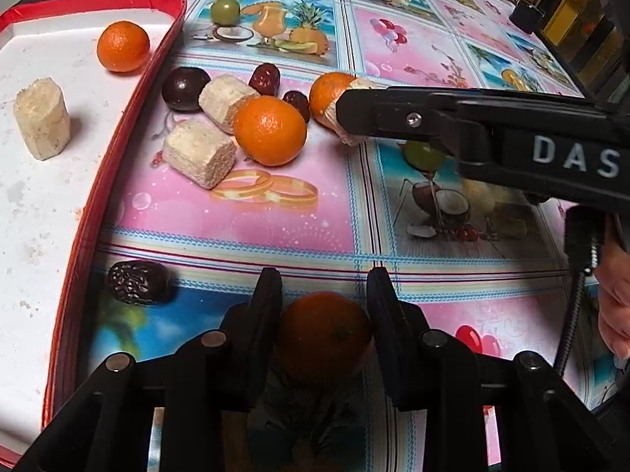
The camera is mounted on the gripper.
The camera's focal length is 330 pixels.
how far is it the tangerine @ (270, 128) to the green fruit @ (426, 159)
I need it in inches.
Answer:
approx 3.8 inches
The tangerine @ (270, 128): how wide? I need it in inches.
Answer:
Looks like 1.5 inches.
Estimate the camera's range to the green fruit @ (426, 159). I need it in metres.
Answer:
Around 0.189 metres.
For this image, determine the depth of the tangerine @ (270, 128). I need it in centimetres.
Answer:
Approximately 15.0 centimetres.
